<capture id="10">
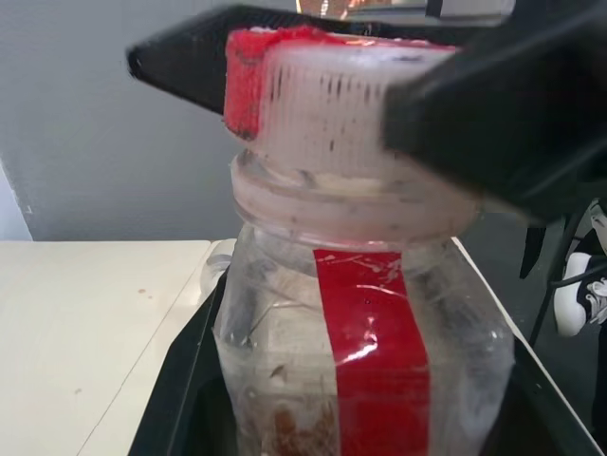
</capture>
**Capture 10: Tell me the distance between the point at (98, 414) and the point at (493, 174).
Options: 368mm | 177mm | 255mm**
368mm

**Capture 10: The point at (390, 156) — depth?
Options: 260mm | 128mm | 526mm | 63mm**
63mm

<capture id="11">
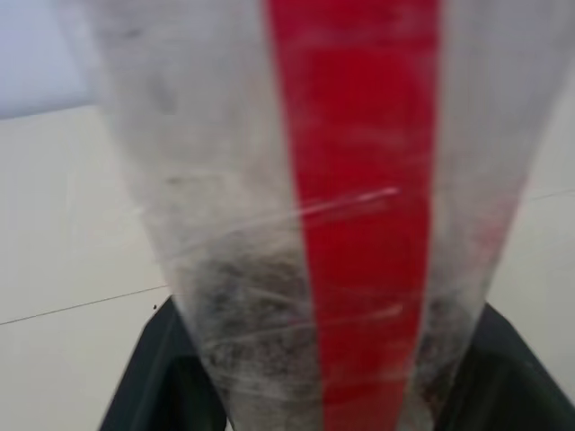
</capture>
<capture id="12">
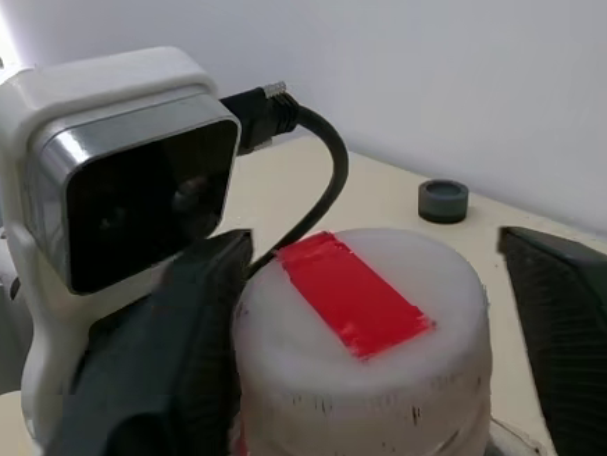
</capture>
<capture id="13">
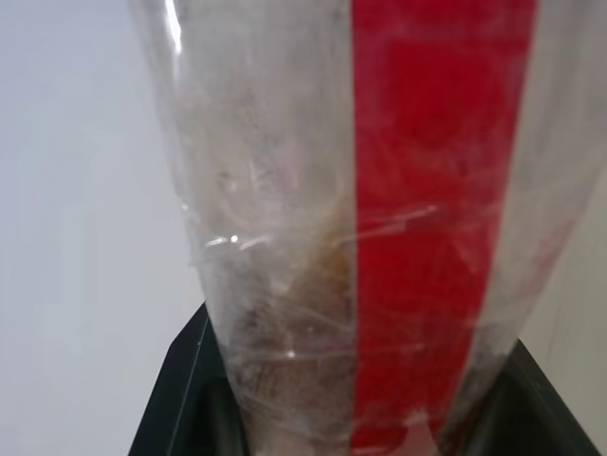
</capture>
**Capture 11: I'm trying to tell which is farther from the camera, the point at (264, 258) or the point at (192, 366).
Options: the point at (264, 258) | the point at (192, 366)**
the point at (264, 258)

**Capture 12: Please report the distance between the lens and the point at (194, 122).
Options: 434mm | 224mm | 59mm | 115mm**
115mm

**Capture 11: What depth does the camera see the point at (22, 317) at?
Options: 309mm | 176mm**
176mm

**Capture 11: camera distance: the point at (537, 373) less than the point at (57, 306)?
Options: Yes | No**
Yes

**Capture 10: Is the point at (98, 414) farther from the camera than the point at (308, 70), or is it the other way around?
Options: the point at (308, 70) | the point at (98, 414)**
the point at (98, 414)

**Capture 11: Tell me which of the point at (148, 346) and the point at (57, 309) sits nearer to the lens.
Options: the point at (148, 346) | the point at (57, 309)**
the point at (148, 346)

